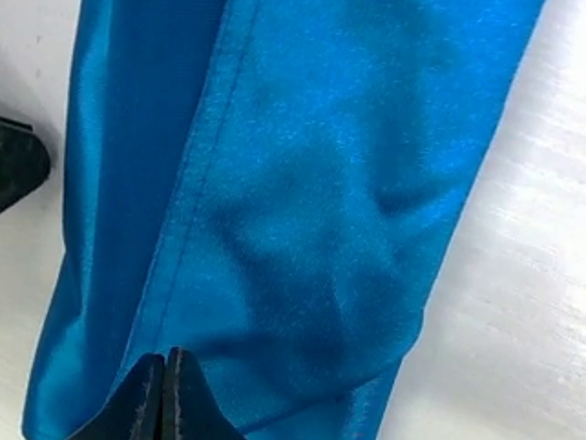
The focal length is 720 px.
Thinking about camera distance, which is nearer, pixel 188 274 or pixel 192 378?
pixel 192 378

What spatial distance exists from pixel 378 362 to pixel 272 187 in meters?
0.047

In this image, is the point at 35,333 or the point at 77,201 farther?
the point at 35,333

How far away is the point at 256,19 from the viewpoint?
15.1cm

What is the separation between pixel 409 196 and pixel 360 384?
0.046 metres

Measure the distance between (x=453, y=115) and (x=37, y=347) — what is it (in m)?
0.130

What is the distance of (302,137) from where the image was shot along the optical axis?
155mm

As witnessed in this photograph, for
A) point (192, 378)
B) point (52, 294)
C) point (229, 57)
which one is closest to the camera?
point (192, 378)

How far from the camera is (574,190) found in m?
0.159

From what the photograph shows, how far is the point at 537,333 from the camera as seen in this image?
16.9 cm

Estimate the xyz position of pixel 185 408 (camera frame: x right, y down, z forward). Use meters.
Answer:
(-0.016, 0.028, 0.106)

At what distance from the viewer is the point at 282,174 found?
15.8 centimetres

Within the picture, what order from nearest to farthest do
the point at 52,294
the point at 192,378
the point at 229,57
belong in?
the point at 192,378
the point at 229,57
the point at 52,294

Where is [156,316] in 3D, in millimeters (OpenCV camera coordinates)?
(-33, 24, 173)

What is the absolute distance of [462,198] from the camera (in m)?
0.157

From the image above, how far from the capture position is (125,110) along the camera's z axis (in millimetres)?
163

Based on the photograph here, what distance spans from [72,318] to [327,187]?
0.253 ft

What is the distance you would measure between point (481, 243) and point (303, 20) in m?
0.062

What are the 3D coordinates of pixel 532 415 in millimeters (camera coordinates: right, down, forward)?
(56, 46, 174)

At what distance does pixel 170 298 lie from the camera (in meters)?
0.171

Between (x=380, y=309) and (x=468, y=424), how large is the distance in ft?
0.133

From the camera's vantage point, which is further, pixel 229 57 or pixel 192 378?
pixel 229 57

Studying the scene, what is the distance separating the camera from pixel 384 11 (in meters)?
0.146
